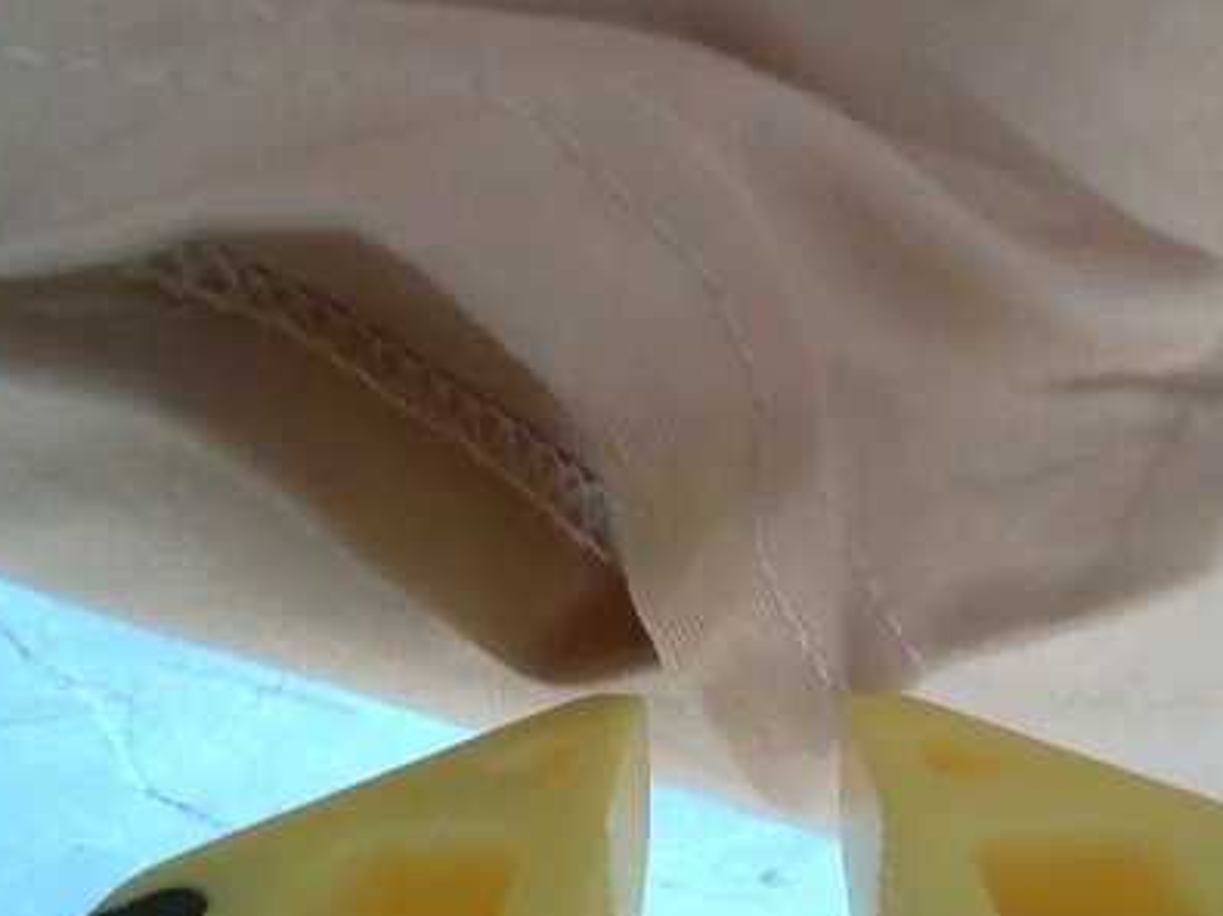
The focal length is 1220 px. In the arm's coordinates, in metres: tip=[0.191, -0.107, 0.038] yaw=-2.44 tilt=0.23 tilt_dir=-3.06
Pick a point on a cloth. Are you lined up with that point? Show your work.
Cloth: pixel (741, 137)
Where the gripper would land: (723, 665)
Error right in the image ~ 0.004 m
Error up in the image ~ 0.041 m
Image right, in the arm's axes = (cos(yaw), sin(yaw)) = (cos(-2.44), sin(-2.44)) = (-0.764, -0.645)
Image up, in the arm's axes = (-sin(yaw), cos(yaw)) = (0.645, -0.764)
Move = error right * image right + error up * image up = 0.004 * (-0.764, -0.645) + 0.041 * (0.645, -0.764) = (0.023, -0.034) m
Target = tip + move = (0.191, -0.107) + (0.023, -0.034) = (0.214, -0.141) m
Length of the move = sqrt(0.023**2 + (-0.034)**2) = 0.041 m
Lined up (within 0.02 m)? 0.041 >= 0.02, so no
